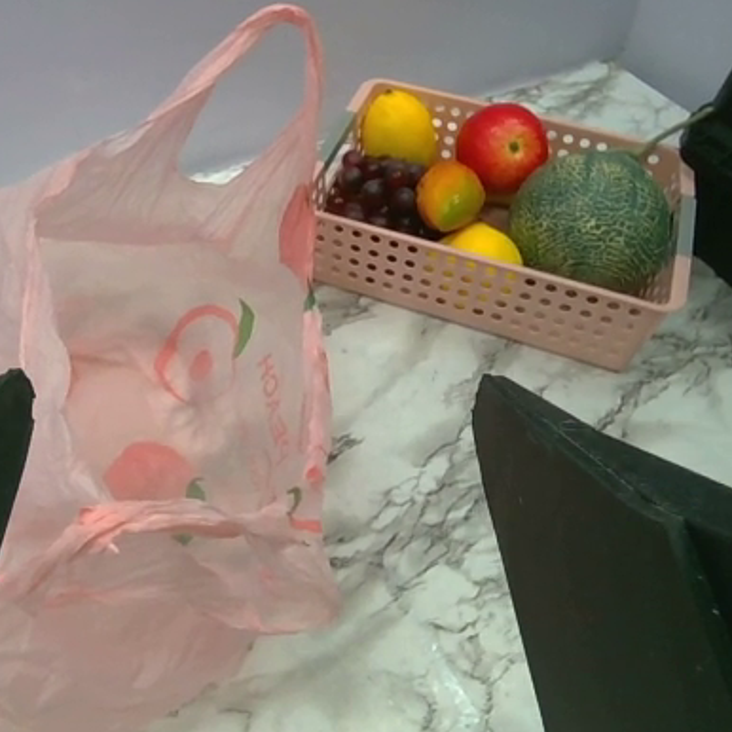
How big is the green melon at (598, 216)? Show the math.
Actual span ≈ 11.5 cm
Endpoints: (517, 197), (672, 234)
Span in pixels = √((672 - 517)² + (234 - 197)²) = 159 px
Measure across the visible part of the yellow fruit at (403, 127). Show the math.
Actual span ≈ 6.5 cm
Endpoints: (361, 127), (433, 127)
Span in pixels = 433 - 361 = 72 px
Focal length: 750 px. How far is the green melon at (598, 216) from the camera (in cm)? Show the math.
Distance = focal length × actual span / span in pixels = 750 × 11.5 / 159 = 54.2 cm
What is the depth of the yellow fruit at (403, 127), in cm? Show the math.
Distance = focal length × actual span / span in pixels = 750 × 6.5 / 72 = 67.7 cm
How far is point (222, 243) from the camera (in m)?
0.522
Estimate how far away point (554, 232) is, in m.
0.550
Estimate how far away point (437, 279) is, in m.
0.577
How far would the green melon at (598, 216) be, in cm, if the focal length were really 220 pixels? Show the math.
Distance = focal length × actual span / span in pixels = 220 × 11.5 / 159 = 15.9 cm
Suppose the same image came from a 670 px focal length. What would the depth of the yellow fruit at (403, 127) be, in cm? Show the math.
Distance = focal length × actual span / span in pixels = 670 × 6.5 / 72 = 60.5 cm
